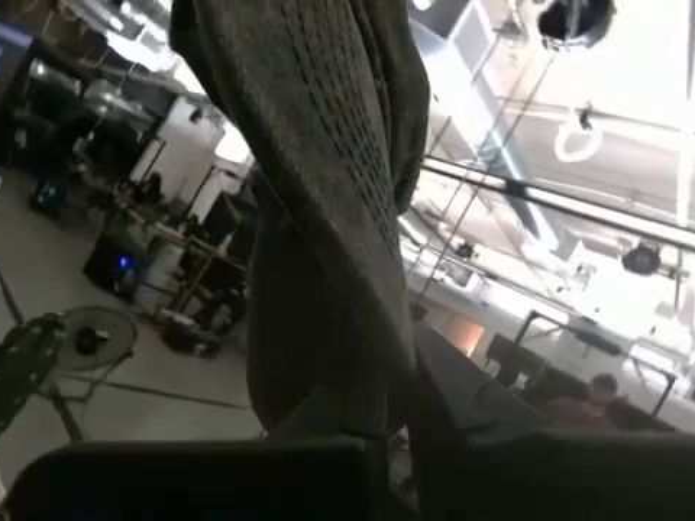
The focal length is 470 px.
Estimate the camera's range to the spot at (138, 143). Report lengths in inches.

204.0 inches.

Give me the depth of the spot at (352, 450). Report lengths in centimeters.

3.5 centimeters.

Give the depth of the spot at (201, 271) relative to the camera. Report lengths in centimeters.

507.9 centimeters.

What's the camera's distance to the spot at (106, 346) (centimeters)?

291.9 centimeters.

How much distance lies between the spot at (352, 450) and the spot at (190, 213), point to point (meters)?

5.508 meters.

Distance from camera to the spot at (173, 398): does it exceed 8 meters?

No.

